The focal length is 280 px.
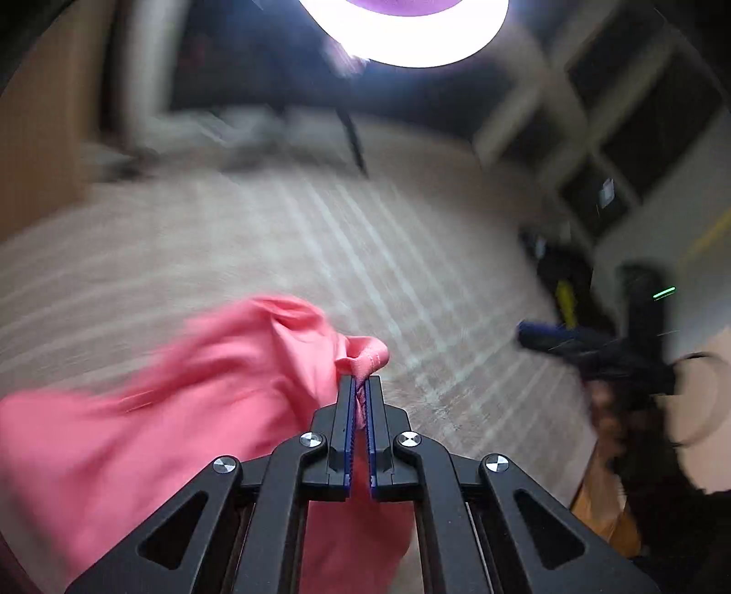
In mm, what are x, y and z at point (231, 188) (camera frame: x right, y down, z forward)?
(-164, -148, 302)

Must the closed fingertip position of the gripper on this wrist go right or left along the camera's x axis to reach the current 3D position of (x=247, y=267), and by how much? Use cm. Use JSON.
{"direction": "left", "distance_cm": 11.3}

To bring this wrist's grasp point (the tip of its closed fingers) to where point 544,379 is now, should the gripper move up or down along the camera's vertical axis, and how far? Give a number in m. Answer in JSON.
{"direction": "down", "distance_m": 0.079}

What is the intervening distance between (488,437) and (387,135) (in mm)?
623

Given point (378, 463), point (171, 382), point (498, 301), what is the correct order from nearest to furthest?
point (378, 463)
point (171, 382)
point (498, 301)

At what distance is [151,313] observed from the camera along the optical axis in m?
0.194

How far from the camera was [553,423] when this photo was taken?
0.326 m

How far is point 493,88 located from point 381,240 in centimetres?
71.9

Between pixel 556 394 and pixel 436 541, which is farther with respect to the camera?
pixel 556 394

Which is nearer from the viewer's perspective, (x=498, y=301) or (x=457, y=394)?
(x=457, y=394)

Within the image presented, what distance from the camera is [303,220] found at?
0.323 m

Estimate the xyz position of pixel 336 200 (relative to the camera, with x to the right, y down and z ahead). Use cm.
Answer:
(-3.6, -14.6, 36.7)

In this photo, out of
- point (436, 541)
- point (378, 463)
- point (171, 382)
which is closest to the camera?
point (436, 541)

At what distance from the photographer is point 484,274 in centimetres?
42.8

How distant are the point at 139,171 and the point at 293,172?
0.744 feet

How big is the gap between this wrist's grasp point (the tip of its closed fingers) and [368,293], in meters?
0.182

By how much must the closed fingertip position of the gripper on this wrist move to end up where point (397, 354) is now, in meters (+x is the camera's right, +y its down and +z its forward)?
(0.036, 0.013, 0.148)

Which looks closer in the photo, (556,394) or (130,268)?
(130,268)

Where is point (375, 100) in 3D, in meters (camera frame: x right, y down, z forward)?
(0.029, -0.471, 0.516)

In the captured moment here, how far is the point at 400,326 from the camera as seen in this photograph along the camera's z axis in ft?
0.986

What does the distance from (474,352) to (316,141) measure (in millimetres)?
426

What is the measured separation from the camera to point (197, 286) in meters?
0.227

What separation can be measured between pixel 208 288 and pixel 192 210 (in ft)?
0.360

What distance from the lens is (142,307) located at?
19.2cm

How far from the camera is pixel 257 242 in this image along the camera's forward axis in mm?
280

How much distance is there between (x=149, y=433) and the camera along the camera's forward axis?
0.464 ft

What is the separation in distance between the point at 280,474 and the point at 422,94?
775 millimetres
